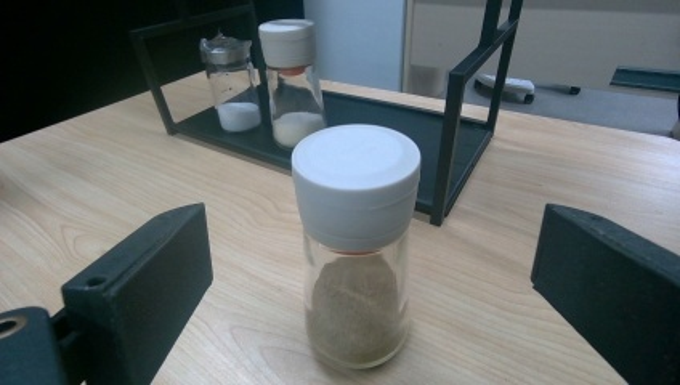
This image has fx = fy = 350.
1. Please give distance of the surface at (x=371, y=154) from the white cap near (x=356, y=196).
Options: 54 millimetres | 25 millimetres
25 millimetres
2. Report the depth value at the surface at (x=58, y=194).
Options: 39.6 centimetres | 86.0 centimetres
39.6 centimetres
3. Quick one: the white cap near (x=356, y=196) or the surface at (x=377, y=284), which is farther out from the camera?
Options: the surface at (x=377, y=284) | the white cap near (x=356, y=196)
the surface at (x=377, y=284)
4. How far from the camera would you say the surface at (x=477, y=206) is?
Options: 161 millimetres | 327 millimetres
327 millimetres
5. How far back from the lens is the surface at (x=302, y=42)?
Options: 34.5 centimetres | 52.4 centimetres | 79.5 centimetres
34.5 centimetres
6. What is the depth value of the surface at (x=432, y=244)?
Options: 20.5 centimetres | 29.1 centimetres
29.1 centimetres
